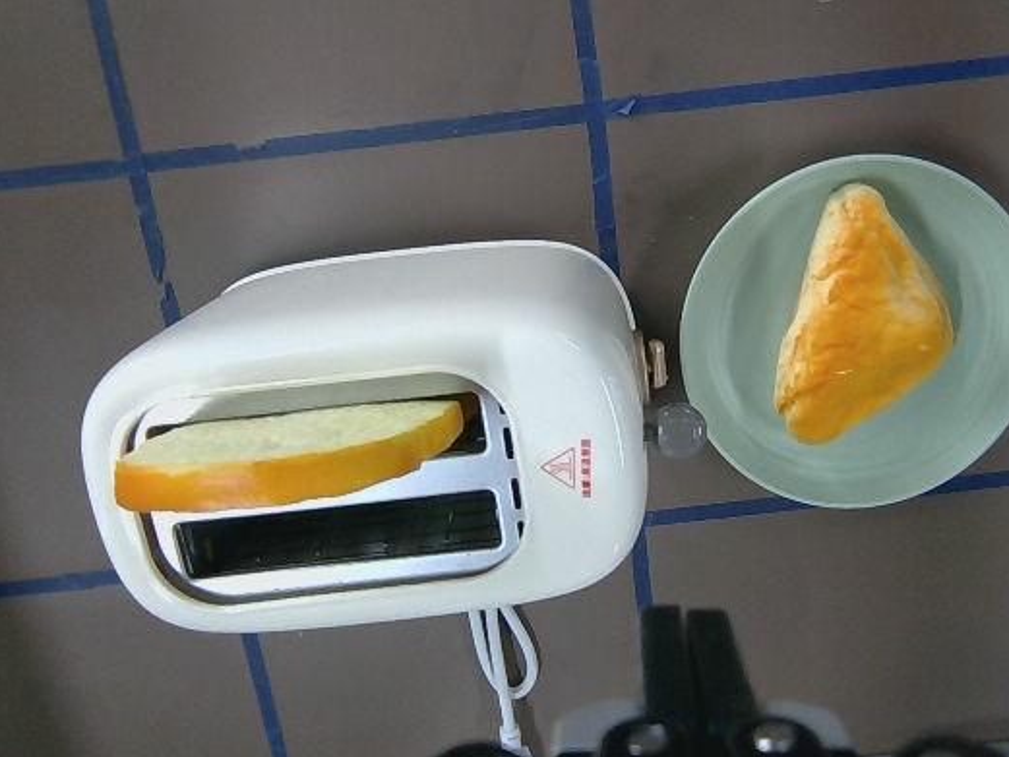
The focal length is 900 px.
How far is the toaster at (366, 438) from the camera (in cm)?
35.3
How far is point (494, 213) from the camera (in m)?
0.490
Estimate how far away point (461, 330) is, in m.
0.343
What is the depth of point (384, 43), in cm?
46.3
